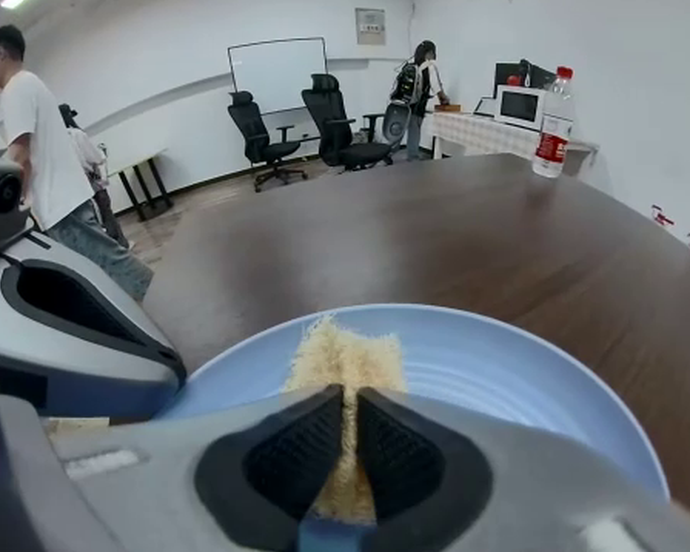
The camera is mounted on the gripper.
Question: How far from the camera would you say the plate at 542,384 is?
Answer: 0.09 m or so.

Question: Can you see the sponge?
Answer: Yes

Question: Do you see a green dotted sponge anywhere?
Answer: No

